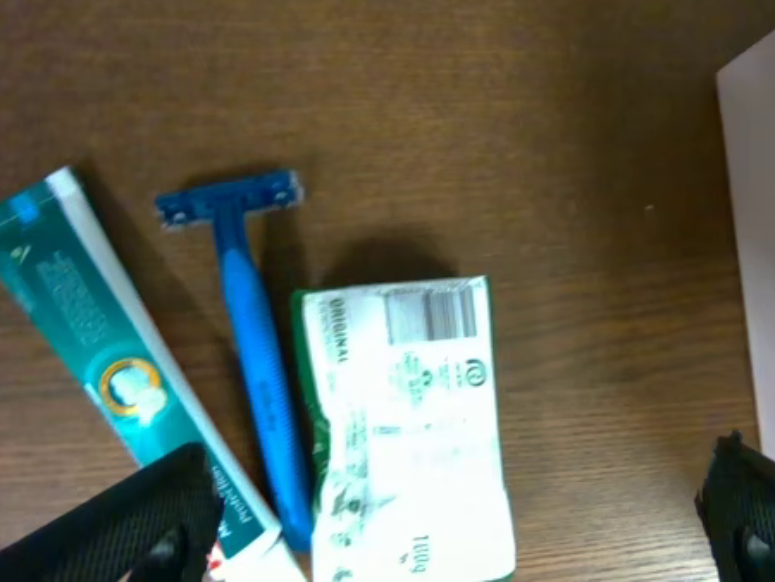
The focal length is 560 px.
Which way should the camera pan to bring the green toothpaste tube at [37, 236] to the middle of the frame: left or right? Left
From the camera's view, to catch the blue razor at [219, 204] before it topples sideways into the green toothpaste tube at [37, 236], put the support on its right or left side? Left
